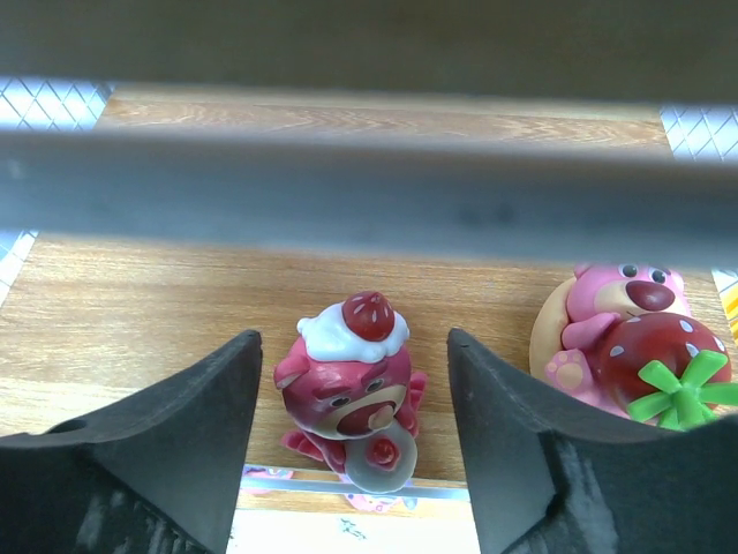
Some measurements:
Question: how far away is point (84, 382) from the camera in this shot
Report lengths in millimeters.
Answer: 166mm

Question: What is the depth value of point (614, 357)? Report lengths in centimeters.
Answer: 12.1cm

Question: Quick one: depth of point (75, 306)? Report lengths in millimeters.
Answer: 181mm

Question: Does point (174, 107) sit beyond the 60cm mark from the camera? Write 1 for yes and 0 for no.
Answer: 0

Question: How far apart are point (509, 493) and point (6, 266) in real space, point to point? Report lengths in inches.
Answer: 8.3in

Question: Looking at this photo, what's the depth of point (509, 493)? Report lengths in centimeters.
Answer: 8.4cm

